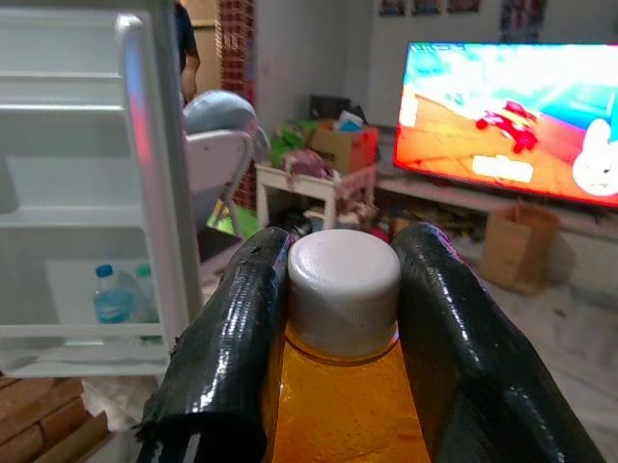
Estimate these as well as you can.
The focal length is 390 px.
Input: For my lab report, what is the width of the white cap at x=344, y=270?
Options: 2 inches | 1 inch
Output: 1 inch
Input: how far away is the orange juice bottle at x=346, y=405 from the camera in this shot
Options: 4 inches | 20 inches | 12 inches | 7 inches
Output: 4 inches
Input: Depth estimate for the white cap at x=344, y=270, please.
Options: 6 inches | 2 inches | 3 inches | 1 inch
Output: 3 inches
